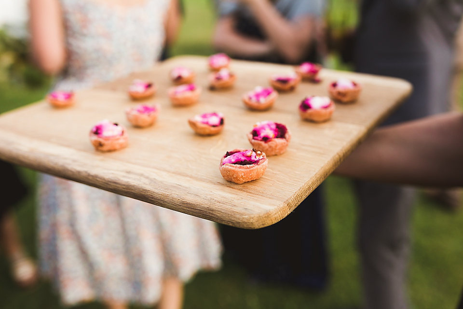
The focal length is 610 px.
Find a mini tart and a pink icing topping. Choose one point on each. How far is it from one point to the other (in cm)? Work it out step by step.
Mini tart: at (243, 165), depth: about 55.5 cm
Pink icing topping: at (243, 157), depth: about 55.9 cm
Gap across the image: about 0.7 cm
Depth gap = 55.9 - 55.5 = 0.4 cm
Distance = sqrt(gap across the image^2 + depth gap^2) = sqrt(0.7^2 + 0.4^2) = 0.8 cm
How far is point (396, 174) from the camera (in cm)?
72.3
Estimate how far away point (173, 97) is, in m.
0.699
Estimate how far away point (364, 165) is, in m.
0.731
